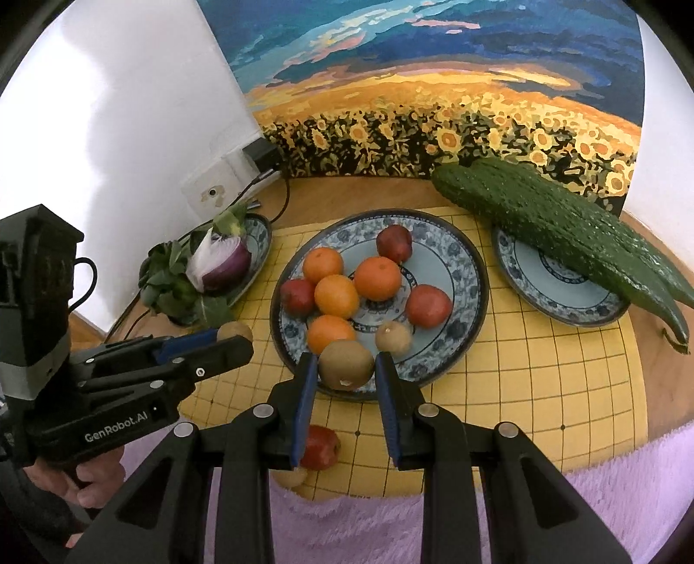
range to pixel (543, 135)	0.17 meters.
range to pixel (324, 512)	0.12 meters.
range to pixel (425, 305)	0.17 meters.
range to pixel (489, 95)	0.17 meters.
range to pixel (376, 176)	0.33 meters.
range to pixel (561, 316)	0.14 meters.
lens-to-pixel (392, 90) distance	0.22 meters.
